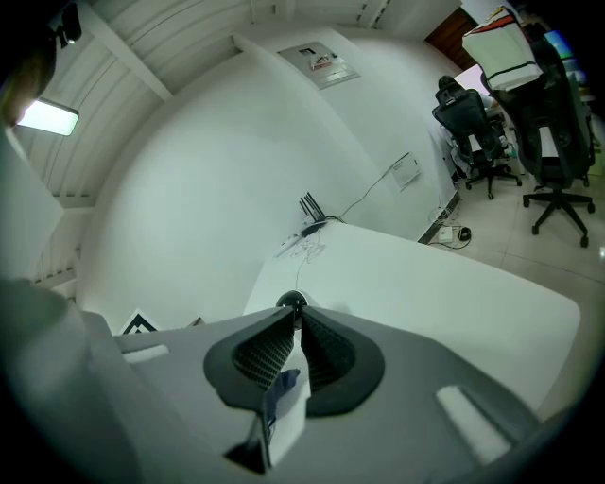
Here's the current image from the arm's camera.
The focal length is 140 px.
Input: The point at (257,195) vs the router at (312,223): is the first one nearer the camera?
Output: no
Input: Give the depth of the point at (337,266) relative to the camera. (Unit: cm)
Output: 40.0 centimeters
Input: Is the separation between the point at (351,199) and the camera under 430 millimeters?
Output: no
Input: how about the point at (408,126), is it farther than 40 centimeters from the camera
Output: yes
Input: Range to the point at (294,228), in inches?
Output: 44.6 inches
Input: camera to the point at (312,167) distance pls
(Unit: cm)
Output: 104.9 centimeters
